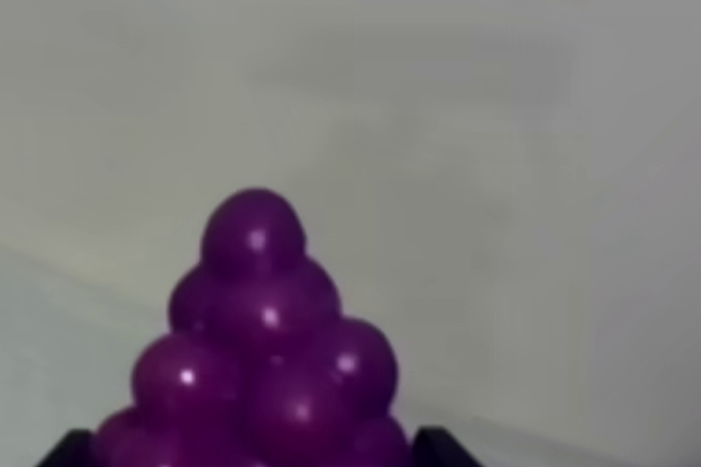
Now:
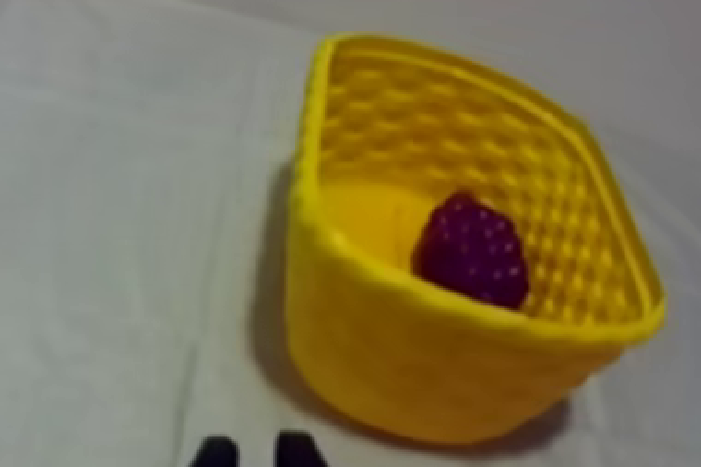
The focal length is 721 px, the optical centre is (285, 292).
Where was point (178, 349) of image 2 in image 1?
out of view
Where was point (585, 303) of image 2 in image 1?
out of view
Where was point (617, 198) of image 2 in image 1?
out of view
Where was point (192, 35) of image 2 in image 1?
out of view
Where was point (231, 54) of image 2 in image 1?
out of view
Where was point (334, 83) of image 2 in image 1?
out of view
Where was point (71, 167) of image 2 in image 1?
out of view
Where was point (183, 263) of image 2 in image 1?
out of view
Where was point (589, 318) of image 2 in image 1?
out of view
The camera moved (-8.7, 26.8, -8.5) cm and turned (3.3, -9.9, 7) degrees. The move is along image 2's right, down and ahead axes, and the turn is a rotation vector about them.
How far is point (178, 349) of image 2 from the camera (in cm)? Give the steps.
Match in image 1: out of view, so can't triangulate
Depth ≈ 34.6 cm
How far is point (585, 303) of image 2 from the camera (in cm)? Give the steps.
Match in image 1: out of view, so can't triangulate
Depth ≈ 35.8 cm
